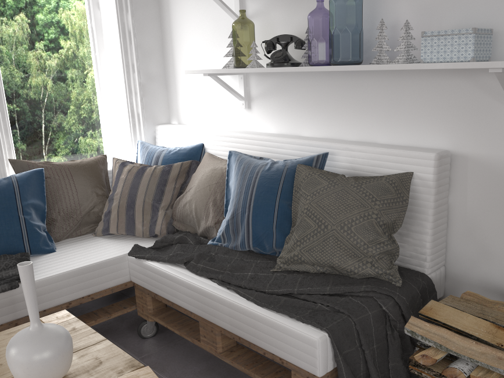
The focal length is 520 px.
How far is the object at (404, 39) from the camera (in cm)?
194.6
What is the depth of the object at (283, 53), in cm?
238.0
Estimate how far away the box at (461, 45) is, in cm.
181.6
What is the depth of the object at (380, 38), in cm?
205.4
